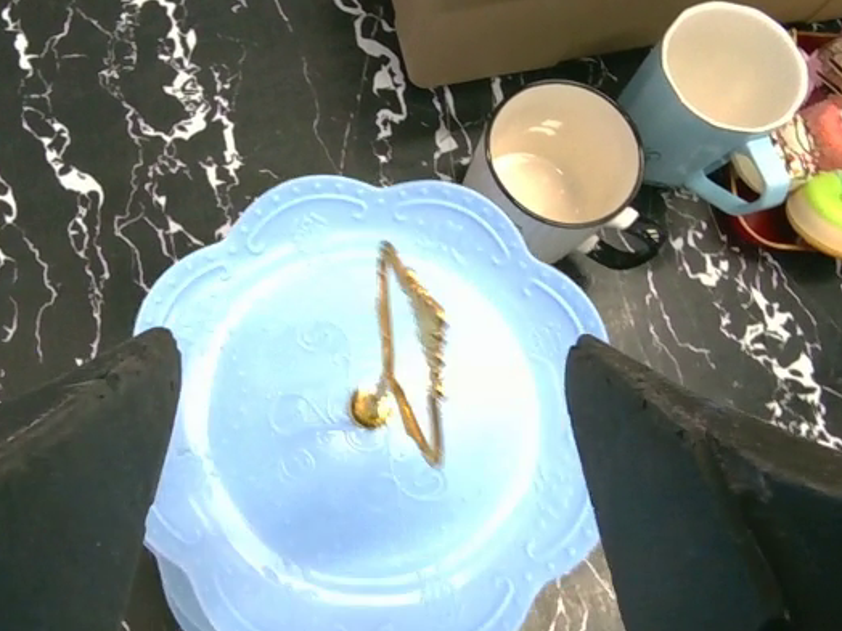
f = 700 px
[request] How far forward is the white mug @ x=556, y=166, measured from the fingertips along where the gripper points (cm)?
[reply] Estimated 19.8 cm.
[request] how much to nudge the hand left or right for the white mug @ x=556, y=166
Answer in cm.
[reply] Just about 9.8 cm right.
